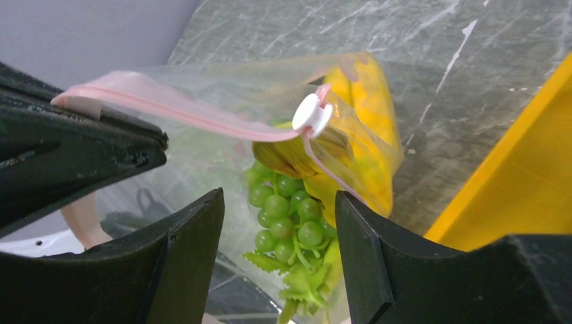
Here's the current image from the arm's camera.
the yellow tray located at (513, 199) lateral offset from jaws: right by 23 centimetres
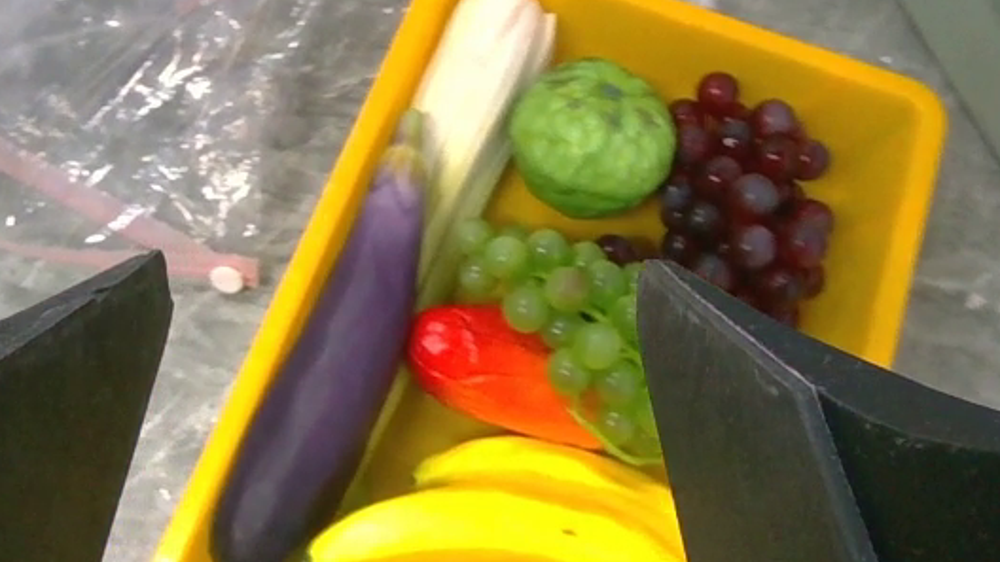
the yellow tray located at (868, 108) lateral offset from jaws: right by 21 centimetres
